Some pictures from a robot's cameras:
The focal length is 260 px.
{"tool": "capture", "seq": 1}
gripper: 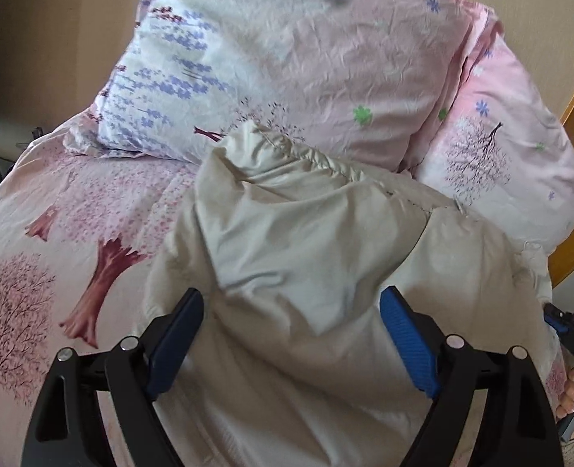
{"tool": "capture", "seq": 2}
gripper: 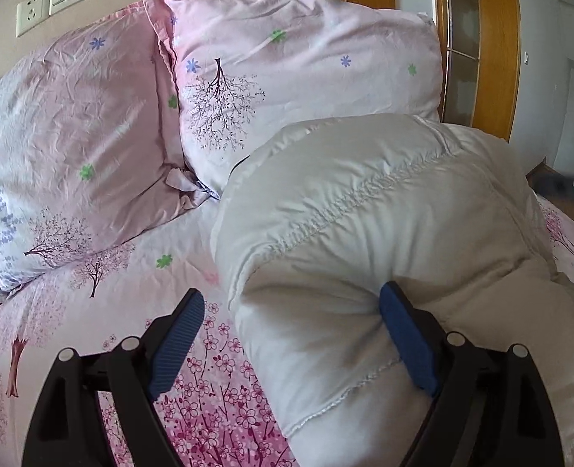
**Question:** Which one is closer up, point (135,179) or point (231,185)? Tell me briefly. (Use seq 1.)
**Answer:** The nearer one is point (231,185).

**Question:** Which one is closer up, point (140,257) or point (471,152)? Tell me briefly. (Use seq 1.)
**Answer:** Going with point (140,257).

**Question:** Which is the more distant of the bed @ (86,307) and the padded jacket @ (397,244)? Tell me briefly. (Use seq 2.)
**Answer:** The bed is the farther one.

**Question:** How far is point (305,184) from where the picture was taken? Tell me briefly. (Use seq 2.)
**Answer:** I'd say 12.7 cm.

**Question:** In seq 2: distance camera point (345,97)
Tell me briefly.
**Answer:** Somewhere near 33.3 cm.

